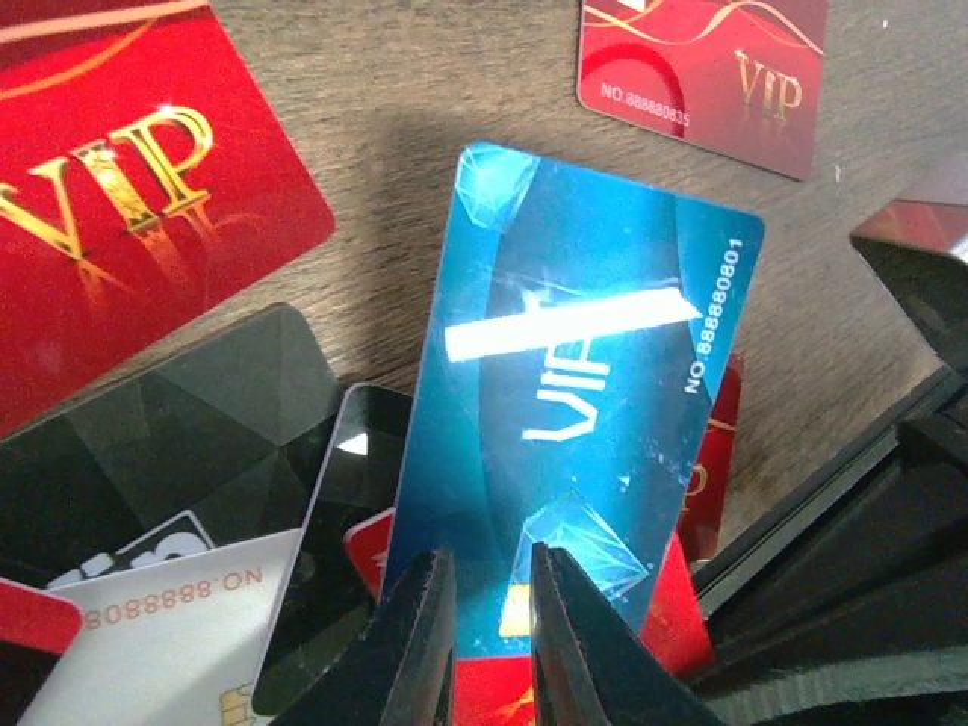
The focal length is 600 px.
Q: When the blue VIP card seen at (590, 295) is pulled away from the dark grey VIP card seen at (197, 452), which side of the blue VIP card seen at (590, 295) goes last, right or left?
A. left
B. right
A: A.
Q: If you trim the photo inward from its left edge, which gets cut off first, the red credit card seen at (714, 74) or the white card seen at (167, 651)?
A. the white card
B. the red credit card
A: A.
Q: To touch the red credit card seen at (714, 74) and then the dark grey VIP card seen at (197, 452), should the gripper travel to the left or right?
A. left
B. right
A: A.
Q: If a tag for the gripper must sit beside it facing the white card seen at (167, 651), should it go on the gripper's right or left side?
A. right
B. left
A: B.
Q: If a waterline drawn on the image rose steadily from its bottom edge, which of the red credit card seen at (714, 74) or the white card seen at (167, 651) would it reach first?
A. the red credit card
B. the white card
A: B.
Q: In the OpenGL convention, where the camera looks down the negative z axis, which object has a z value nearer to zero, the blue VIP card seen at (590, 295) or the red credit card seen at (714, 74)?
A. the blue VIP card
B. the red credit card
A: A.
